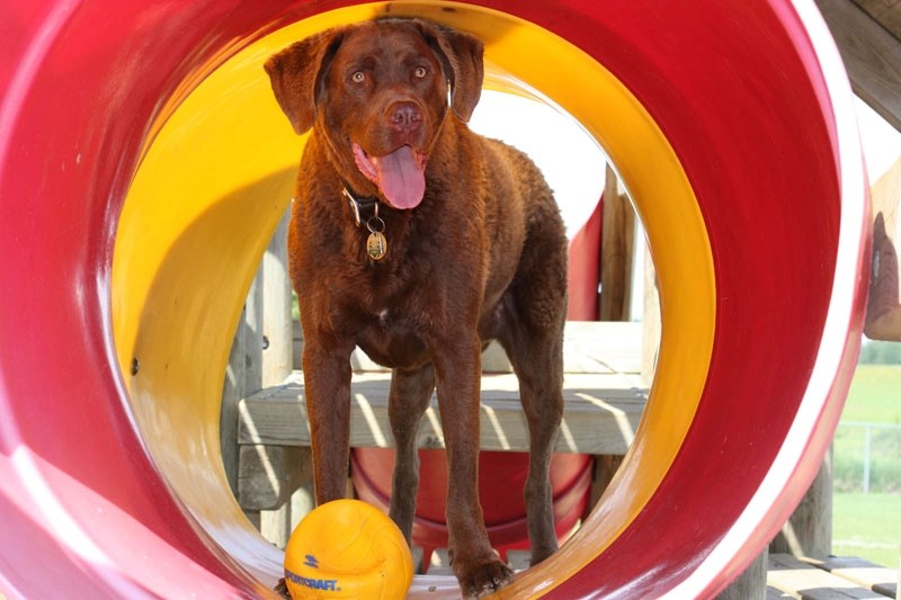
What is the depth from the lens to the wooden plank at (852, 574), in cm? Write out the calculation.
Edges: (814, 562), (896, 591)
Physical span parallel to the image plane ≈ 36.3 cm
Apparent span = √((896 − 814)² + (591 − 562)²) = 87 px
Focal length ≈ 1090 px
Depth = focal length × physical span / apparent span = 1090 × 36.3 / 87 = 454.8 cm
